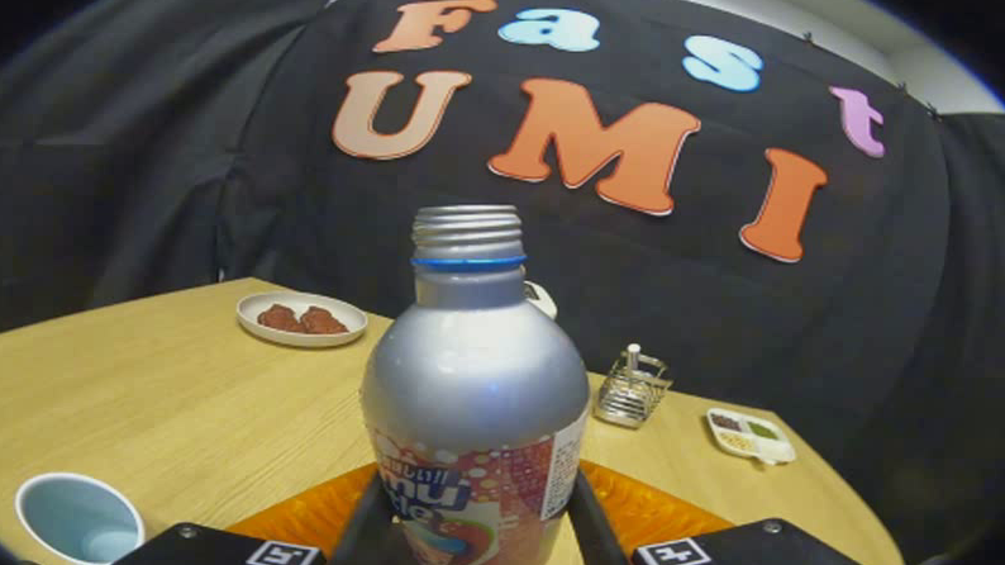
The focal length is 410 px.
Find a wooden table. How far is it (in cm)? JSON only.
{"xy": [155, 407], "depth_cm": 31.7}
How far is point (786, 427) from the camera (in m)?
0.666
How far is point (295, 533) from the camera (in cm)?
9.0
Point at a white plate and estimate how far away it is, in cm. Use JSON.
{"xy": [303, 318], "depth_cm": 67.4}
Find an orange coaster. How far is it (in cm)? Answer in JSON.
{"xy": [649, 513], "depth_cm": 10.0}
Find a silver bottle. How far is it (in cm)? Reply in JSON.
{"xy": [475, 407], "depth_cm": 9.6}
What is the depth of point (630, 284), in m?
0.810
